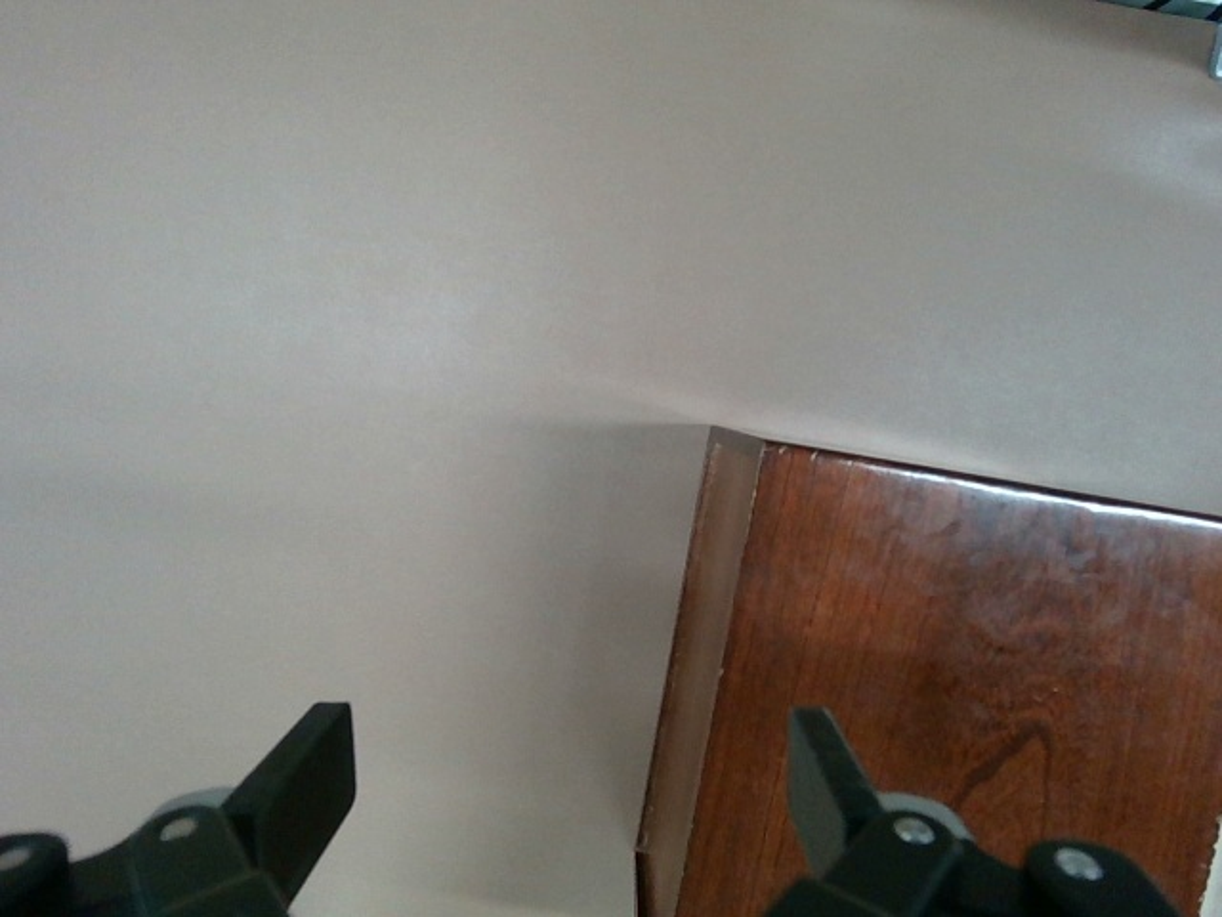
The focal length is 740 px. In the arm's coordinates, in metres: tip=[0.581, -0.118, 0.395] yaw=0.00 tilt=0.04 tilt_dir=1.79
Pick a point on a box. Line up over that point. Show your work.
Box: pixel (957, 686)
Where the gripper would land: (609, 522)
Offset right in the image ≈ 0.172 m
Offset up in the image ≈ -0.058 m
Image right, in the arm's axes = (cos(yaw), sin(yaw)) = (cos(0.00), sin(0.00)) = (1.000, 0.000)
Image up, in the arm's axes = (-sin(yaw), cos(yaw)) = (0.000, 1.000)
Move = offset right · image right + offset up · image up = 0.172 · (1.000, 0.000) + (-0.058) · (0.000, 1.000) = (0.172, -0.058) m
Goal = tip + move = (0.581, -0.118) + (0.172, -0.058) = (0.753, -0.176) m
Length of the move = √(0.172² + (-0.058)²) = 0.182 m
Lined up already (within 0.02 m)? 0.182 ≥ 0.02, so no
